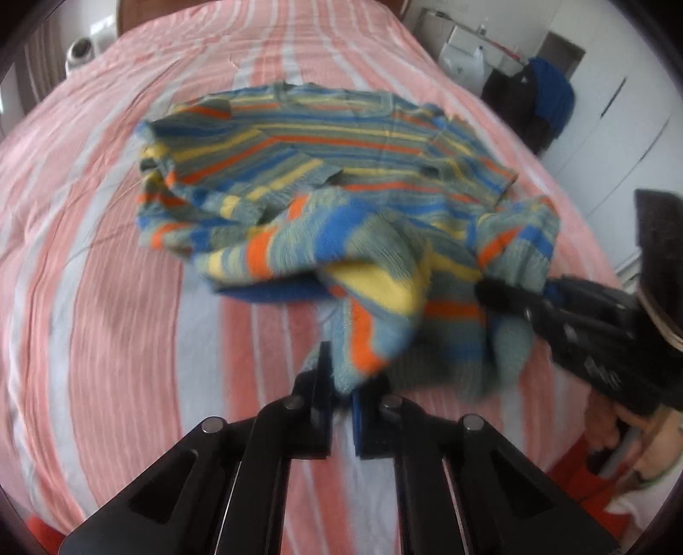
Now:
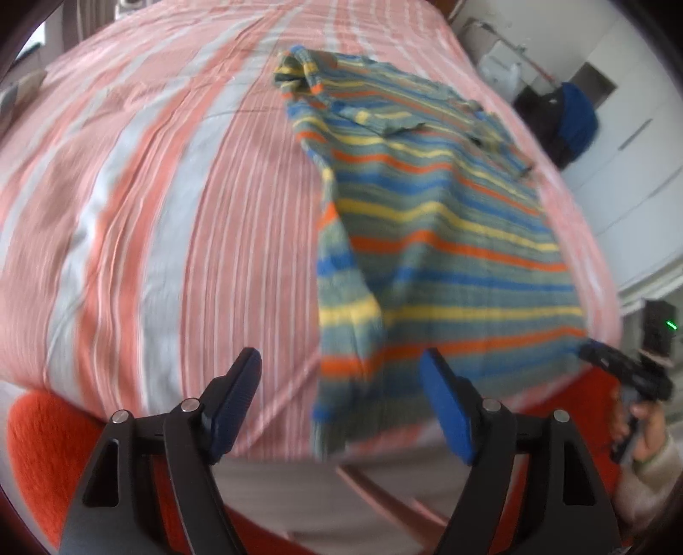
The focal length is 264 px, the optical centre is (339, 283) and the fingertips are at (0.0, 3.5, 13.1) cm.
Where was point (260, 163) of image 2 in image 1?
[104, 336]
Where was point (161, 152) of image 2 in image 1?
[37, 323]
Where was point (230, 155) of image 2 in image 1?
[81, 329]
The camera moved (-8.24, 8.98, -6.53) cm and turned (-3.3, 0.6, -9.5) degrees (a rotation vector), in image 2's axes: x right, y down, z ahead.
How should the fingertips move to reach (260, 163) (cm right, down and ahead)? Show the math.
In image 1: (104, 336)
Lens distortion: too large to triangulate
Depth by eye ≈ 17.2 cm
Right of the camera ≈ -5.7 cm
Down from the camera ≈ -8.7 cm
From the fingertips = (right, down, depth) - fingertips = (-5.7, -8.7, 17.2) - (0.0, 3.5, 13.1) = (-5.7, -12.2, 4.1) cm
Between the fingers? no
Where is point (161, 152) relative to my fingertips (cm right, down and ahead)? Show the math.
In image 1: (37, 323)
Lens distortion: too large to triangulate
Depth by eye ≈ 15.5 cm
Right of the camera ≈ -14.1 cm
Down from the camera ≈ -10.4 cm
From the fingertips = (right, down, depth) - fingertips = (-14.1, -10.4, 15.5) - (0.0, 3.5, 13.1) = (-14.1, -13.9, 2.4) cm
Between the fingers? no
